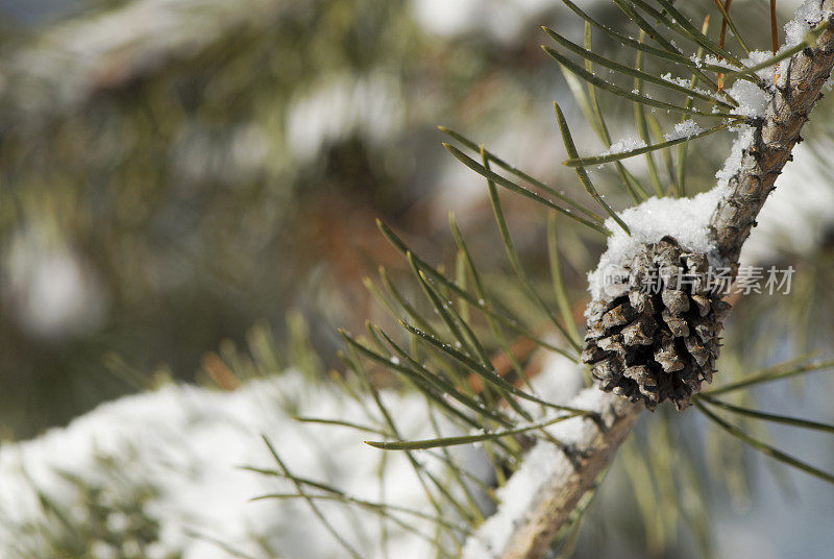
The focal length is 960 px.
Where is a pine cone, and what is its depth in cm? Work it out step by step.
Position in the image: (657, 329)
Endpoints: (630, 399), (686, 251)
Size in the image = sqrt((686 - 630)**2 + (399 - 251)**2) = 158 px
Real size ~ 4.0 cm
Distance from the camera = focal length * real size / size in the image = 960 * 4.0 / 158 = 24.3 cm
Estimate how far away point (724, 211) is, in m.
0.246
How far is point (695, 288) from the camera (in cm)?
24.1
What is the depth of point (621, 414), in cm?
26.6
